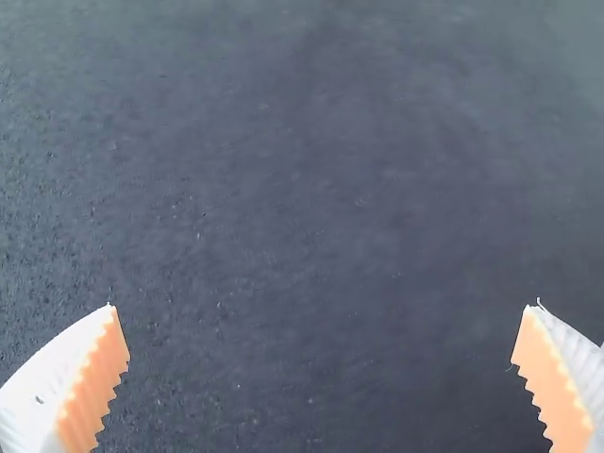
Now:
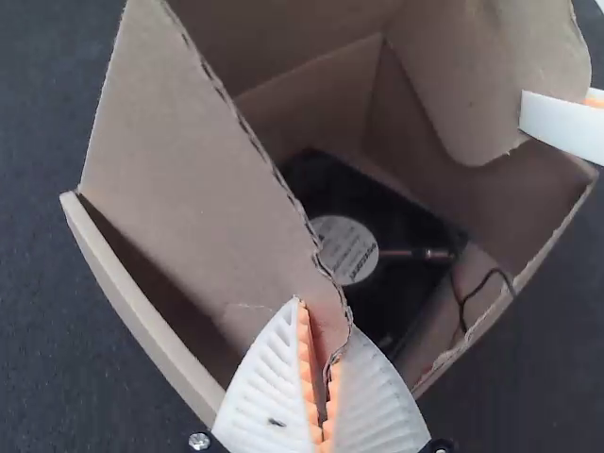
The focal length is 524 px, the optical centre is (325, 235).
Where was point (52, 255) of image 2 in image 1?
out of view
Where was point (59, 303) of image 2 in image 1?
out of view
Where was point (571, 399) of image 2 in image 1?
out of view
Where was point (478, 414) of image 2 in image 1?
out of view
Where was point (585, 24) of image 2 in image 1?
out of view
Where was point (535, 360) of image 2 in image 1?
out of view
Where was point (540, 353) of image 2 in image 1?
out of view
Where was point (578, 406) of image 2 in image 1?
out of view
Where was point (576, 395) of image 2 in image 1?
out of view
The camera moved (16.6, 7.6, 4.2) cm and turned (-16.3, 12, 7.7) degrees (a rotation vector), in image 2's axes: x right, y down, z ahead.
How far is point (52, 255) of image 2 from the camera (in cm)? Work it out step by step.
Same point in image 1: out of view, so can't triangulate
Depth by eye ≈ 22.0 cm
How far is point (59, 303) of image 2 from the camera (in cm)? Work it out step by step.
Same point in image 1: out of view, so can't triangulate
Depth by eye ≈ 21.5 cm
